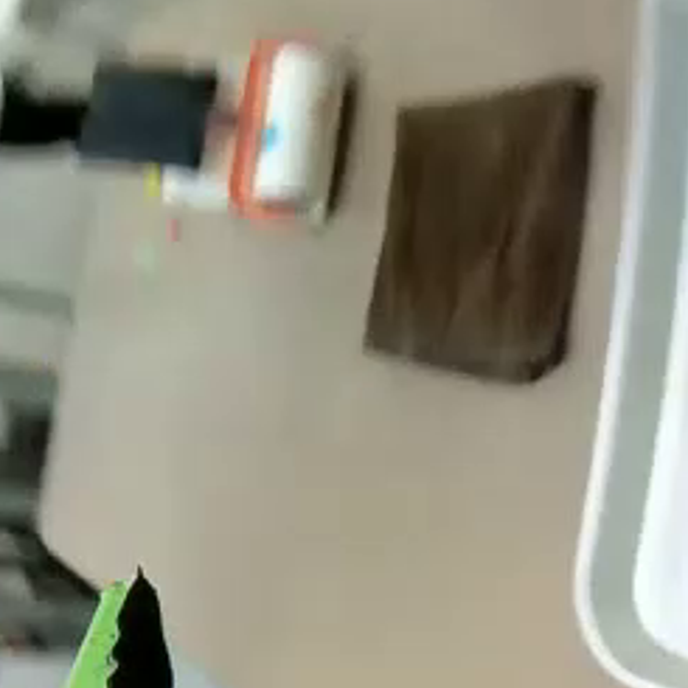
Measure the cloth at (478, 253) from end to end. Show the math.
Real size ≈ 15.6 cm
Edges: (460, 371), (503, 94)
Apparent size = √((503 - 460)² + (371 - 94)²) = 280 px
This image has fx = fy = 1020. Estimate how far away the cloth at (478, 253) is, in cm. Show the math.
Depth = focal length × real size / apparent size = 1020 × 15.6 / 280 = 56.8 cm
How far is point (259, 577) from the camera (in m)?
0.693
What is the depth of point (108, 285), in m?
1.032
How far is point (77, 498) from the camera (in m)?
1.005
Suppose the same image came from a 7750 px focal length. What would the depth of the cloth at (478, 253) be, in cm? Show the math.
Depth = focal length × real size / apparent size = 7750 × 15.6 / 280 = 431.8 cm
